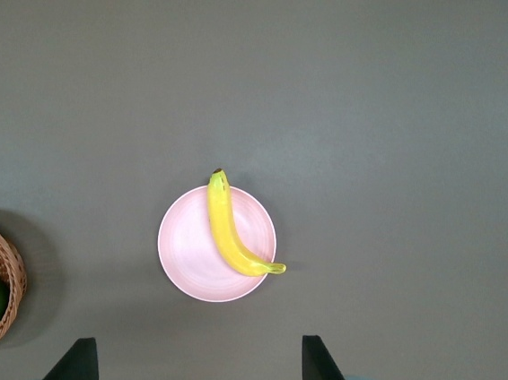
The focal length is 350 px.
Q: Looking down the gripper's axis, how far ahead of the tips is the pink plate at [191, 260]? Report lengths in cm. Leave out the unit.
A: 43.4
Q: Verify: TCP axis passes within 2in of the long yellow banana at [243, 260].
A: no
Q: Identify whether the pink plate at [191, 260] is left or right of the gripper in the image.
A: left
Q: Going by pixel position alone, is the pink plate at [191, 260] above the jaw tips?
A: yes
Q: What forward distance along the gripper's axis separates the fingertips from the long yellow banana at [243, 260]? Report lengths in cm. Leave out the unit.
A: 40.8
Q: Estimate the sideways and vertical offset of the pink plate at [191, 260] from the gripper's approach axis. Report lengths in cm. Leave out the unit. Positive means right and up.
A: -3.9, -6.7
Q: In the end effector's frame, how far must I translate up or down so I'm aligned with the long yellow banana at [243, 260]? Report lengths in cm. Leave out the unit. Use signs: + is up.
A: -6.1
